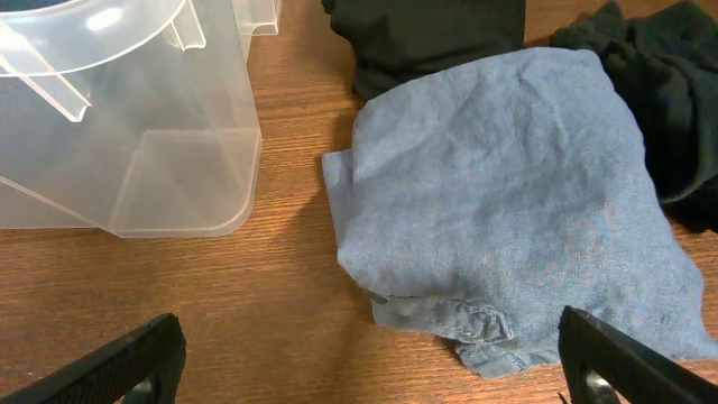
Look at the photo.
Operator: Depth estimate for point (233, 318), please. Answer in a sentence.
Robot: The distance from the camera to point (233, 318) is 18.0 cm.
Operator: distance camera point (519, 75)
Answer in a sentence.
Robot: Point (519, 75) sits 17.0 cm from the camera.
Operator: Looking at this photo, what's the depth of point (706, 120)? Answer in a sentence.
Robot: Looking through the camera, point (706, 120) is about 17.0 cm away.
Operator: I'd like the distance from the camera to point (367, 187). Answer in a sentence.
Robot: Measured from the camera, point (367, 187) is 17.1 cm away.
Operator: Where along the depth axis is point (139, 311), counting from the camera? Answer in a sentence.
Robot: The distance from the camera to point (139, 311) is 18.2 cm.
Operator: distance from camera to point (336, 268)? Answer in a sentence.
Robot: Point (336, 268) has a depth from the camera of 19.1 cm.
